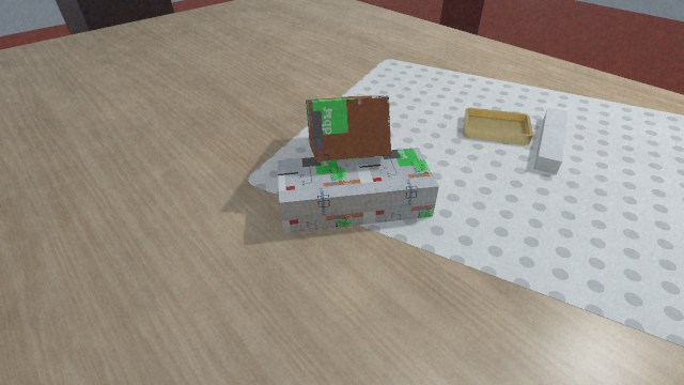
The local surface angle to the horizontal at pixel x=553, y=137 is 0°.
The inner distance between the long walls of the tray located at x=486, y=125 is 0.04 m.
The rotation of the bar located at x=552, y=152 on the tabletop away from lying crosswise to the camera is 64°.
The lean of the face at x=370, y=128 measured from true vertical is 26°.
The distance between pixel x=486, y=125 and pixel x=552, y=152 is 0.08 m.
